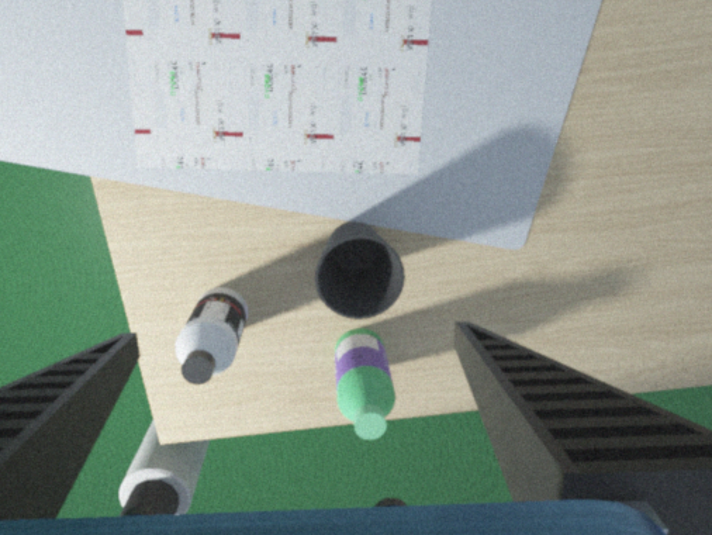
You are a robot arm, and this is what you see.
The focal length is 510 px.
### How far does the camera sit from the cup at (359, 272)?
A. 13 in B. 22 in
B

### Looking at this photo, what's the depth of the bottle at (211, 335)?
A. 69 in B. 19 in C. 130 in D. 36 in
B

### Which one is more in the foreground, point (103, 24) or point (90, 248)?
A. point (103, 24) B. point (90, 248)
A

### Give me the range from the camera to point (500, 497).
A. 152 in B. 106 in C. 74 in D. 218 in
C

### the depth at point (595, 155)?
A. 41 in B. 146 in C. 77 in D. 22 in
D

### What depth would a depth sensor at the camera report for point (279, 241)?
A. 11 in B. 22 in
B

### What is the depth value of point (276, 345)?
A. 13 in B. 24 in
B

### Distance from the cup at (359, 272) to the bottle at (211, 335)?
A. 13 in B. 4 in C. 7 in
C

